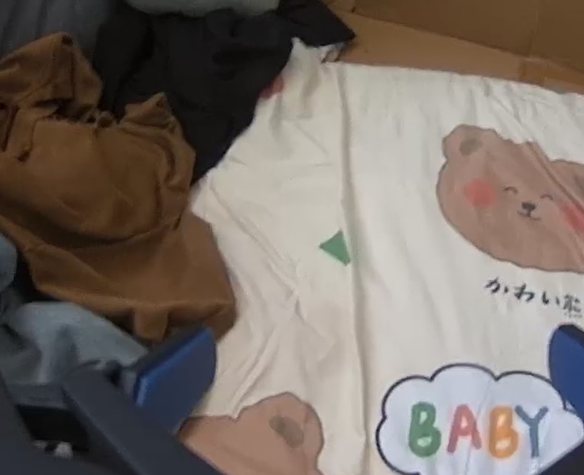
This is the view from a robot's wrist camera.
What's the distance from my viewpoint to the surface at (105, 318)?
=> 18.8 in
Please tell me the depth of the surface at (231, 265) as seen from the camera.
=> 22.8 in
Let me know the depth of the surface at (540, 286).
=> 20.7 in
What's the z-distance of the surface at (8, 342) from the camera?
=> 18.4 in
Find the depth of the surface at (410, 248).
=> 22.4 in
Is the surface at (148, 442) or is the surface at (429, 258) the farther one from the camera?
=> the surface at (429, 258)
